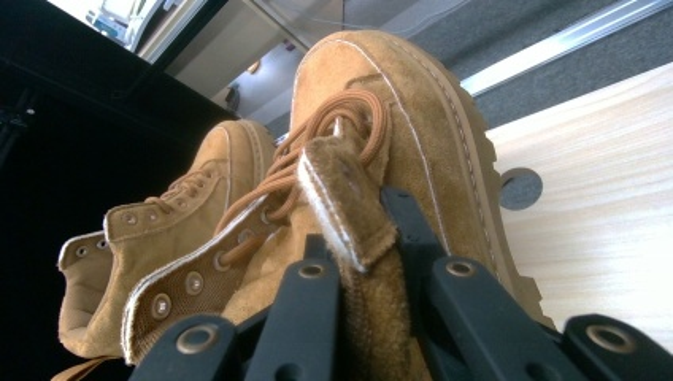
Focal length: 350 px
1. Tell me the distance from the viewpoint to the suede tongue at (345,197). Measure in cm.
Approx. 8.6 cm.
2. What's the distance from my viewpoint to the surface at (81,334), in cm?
Approx. 24.2 cm.
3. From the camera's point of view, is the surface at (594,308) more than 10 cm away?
Yes.
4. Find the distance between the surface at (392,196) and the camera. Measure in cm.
Approx. 10.5 cm.
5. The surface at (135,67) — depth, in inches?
Approx. 53.1 in.
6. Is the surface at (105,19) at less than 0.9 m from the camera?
No.
